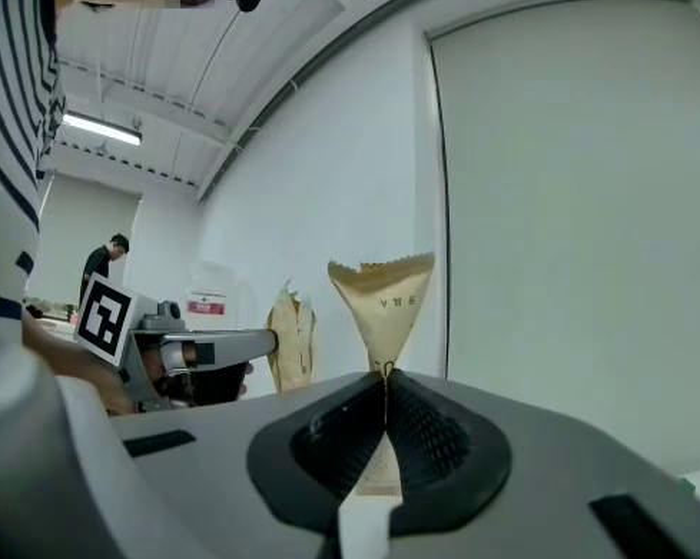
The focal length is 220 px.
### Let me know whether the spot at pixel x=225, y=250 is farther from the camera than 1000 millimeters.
Yes.

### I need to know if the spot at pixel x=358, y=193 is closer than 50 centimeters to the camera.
No.

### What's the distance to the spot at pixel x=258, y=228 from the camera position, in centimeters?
114.2

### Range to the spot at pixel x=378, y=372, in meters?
0.100

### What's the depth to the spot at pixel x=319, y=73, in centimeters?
107.4

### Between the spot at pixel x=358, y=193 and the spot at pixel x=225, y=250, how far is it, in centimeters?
139.1

